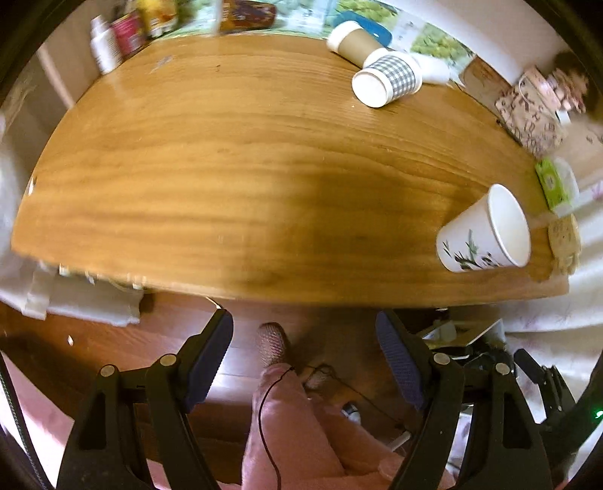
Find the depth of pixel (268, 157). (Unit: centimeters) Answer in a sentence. That's 20.1 cm.
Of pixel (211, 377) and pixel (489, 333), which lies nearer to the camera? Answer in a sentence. I'd say pixel (211, 377).
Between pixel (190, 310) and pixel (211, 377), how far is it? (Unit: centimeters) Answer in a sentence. It comes to 86.0 cm.
